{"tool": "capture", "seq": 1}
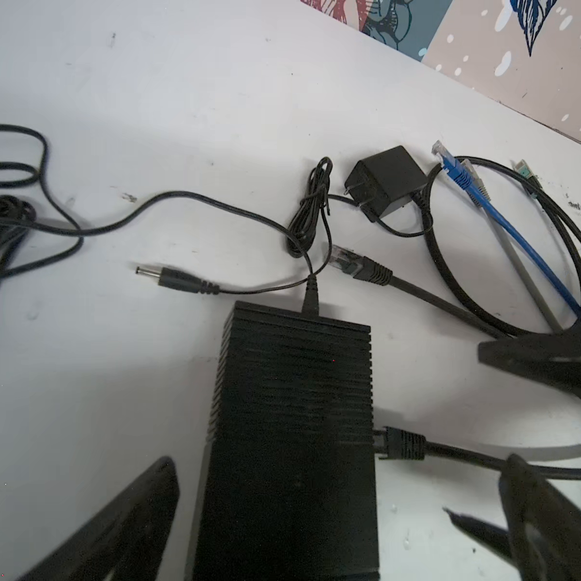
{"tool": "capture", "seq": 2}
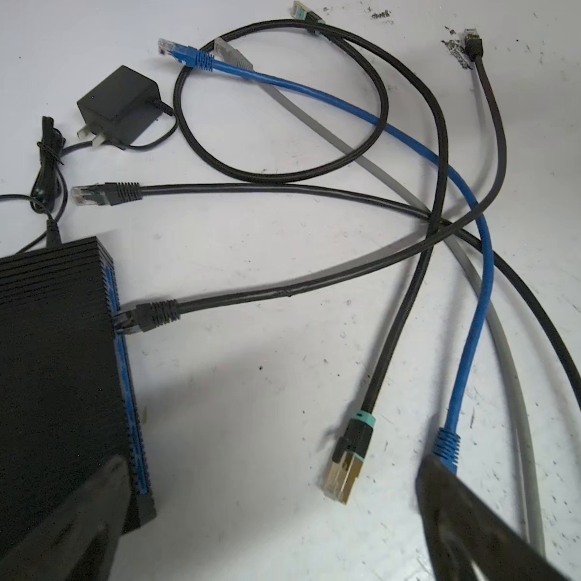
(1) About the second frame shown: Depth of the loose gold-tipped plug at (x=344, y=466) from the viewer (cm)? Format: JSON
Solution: {"estimate_cm": 16.7}
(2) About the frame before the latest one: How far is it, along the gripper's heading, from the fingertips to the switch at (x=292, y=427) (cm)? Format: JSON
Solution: {"estimate_cm": 2.8}
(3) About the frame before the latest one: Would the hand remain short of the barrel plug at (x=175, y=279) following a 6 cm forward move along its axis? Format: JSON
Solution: {"estimate": true}
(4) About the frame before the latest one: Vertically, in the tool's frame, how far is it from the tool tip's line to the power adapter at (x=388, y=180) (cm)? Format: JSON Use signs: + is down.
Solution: {"down_cm": -4.7}
